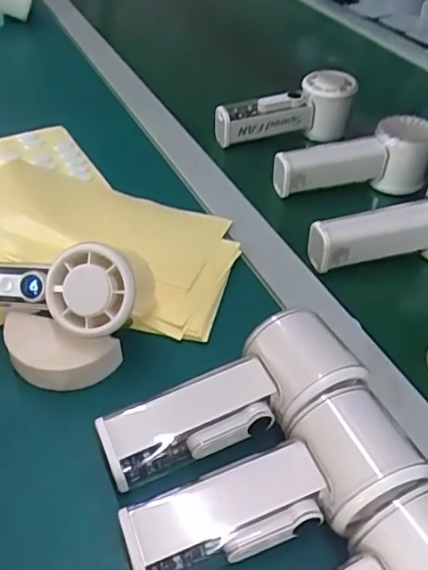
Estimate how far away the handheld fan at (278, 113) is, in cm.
58.4
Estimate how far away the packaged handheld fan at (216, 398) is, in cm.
31.3
